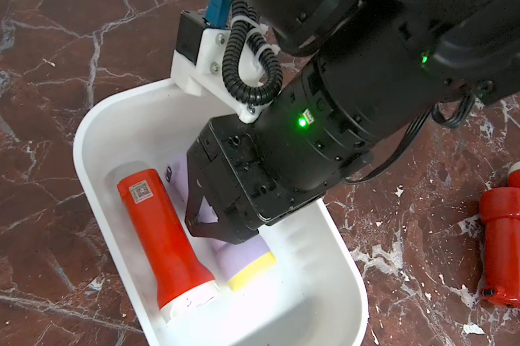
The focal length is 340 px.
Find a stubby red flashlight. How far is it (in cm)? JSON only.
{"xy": [503, 207], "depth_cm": 37.8}
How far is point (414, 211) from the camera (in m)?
0.386
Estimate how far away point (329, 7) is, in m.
0.129
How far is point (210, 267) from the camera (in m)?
0.302
